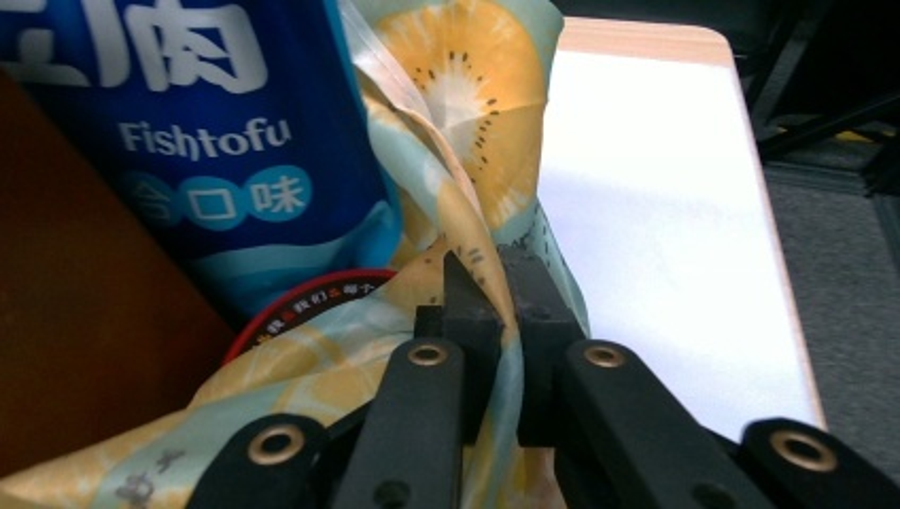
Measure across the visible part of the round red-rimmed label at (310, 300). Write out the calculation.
Physical span ≈ 3.6 cm
Opposite edges: (235, 337), (375, 270)
Span in the image = √((375 - 235)² + (337 - 270)²) = 155 px
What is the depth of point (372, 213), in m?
0.13
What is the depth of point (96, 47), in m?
0.09
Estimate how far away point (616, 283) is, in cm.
20.7
